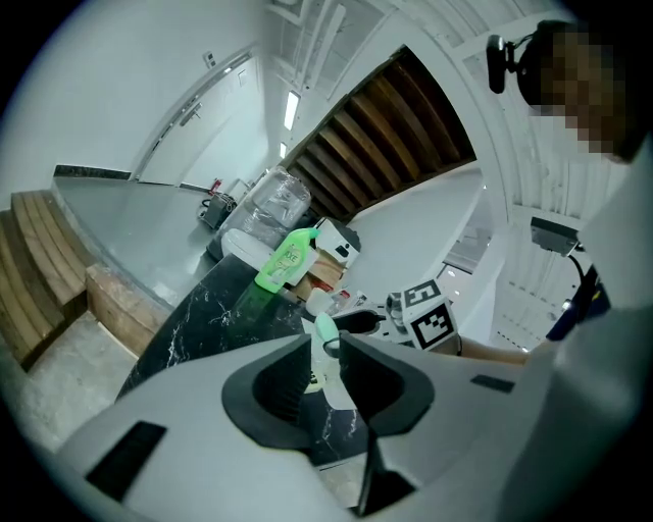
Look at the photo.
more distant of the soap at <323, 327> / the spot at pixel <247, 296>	The spot at pixel <247, 296>
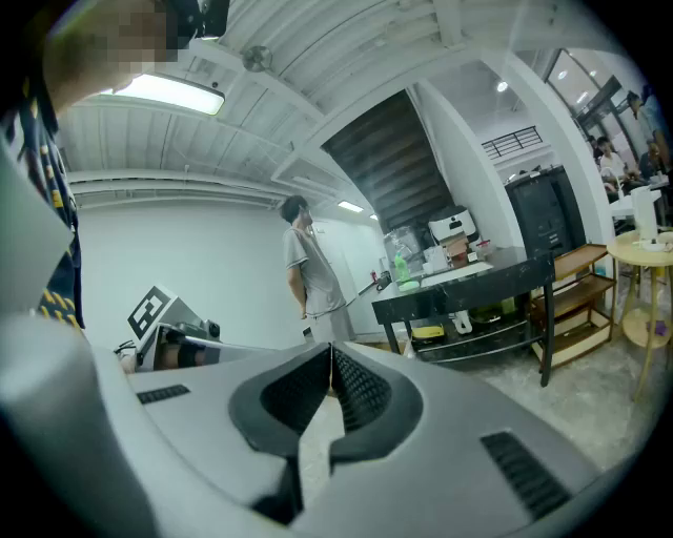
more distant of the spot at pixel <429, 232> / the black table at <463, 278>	The spot at pixel <429, 232>
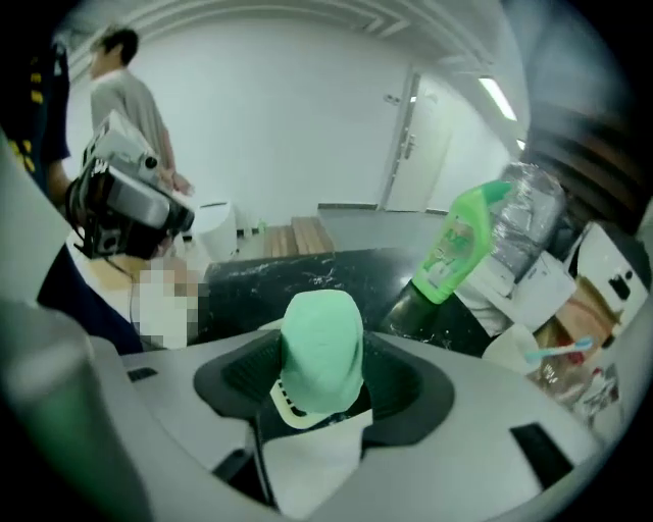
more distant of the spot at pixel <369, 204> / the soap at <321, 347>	The spot at pixel <369, 204>
